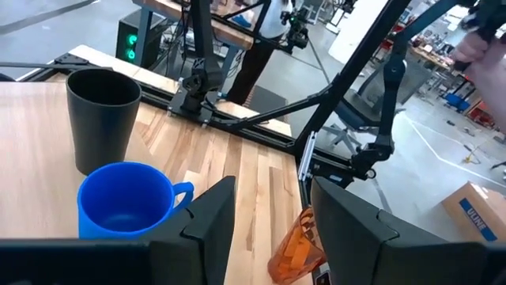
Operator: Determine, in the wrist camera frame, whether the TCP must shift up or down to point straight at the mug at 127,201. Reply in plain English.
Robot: The gripper should go down.
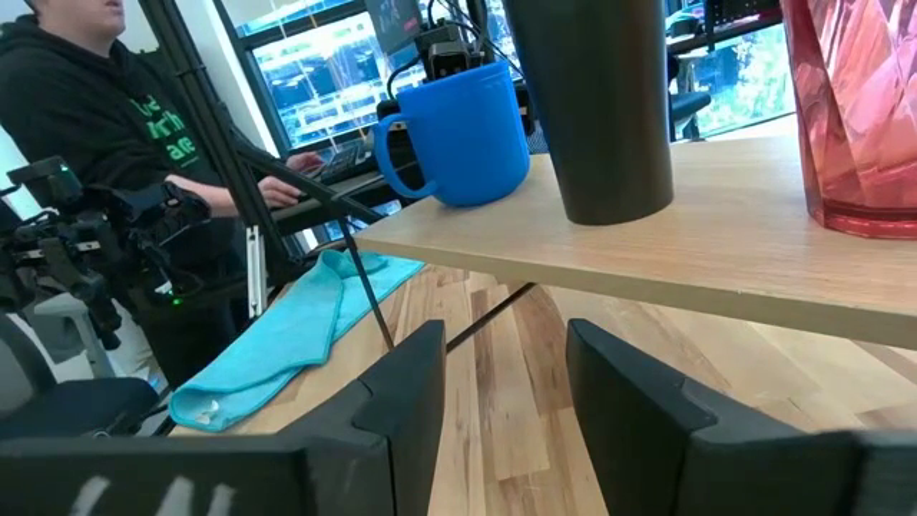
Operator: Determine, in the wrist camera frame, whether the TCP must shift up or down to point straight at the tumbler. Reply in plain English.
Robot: The gripper should go up.
